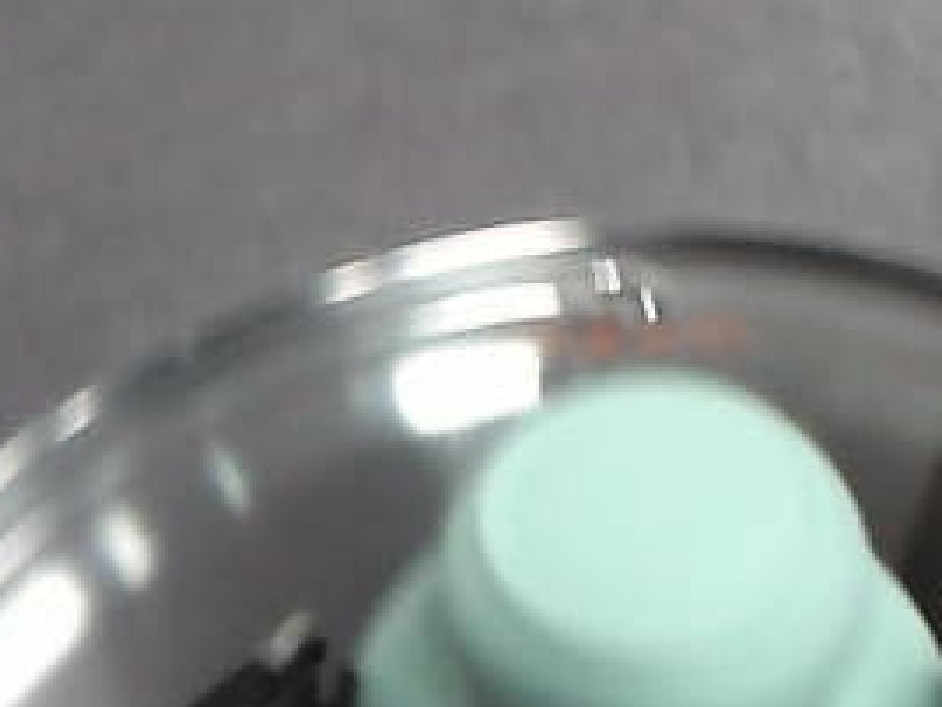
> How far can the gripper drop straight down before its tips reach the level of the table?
6.4in
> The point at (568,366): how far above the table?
5.1in
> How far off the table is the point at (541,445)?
7.3in
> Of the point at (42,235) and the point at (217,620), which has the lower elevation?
the point at (42,235)
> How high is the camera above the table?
10.7in
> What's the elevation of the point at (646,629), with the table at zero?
7.2in
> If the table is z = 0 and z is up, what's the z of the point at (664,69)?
0.0in
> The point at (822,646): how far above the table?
7.1in
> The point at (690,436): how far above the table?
7.3in
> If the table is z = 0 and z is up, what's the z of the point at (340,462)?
5.0in
